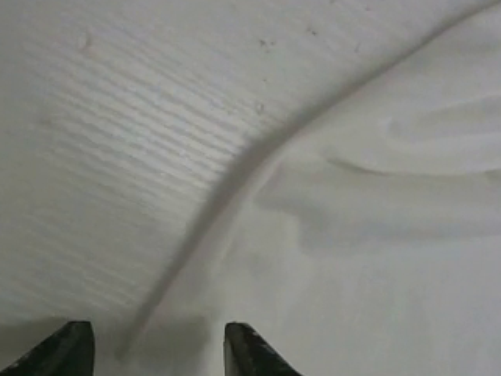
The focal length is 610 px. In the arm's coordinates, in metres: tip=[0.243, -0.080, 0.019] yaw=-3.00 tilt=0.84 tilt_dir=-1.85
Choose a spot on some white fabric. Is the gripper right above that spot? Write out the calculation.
White fabric: pixel (454, 251)
Where the gripper would land: (140, 328)
Gap right in the picture ≈ 0.108 m
Gap up in the picture ≈ 0.016 m
Picture right, in the arm's axes = (cos(yaw), sin(yaw)) = (cos(-3.00), sin(-3.00)) = (-0.990, -0.141)
Picture up, in the arm's axes = (-sin(yaw), cos(yaw)) = (0.141, -0.990)
Move = gap right * picture right + gap up * picture up = 0.108 * (-0.990, -0.141) + 0.016 * (0.141, -0.990) = (-0.105, -0.031) m
New position = tip + move = (0.243, -0.080) + (-0.105, -0.031) = (0.138, -0.111) m
Distance to move = sqrt((-0.105)^2 + (-0.031)^2) = 0.109 m
Lined up (within 0.02 m)? 0.109 >= 0.02, so no
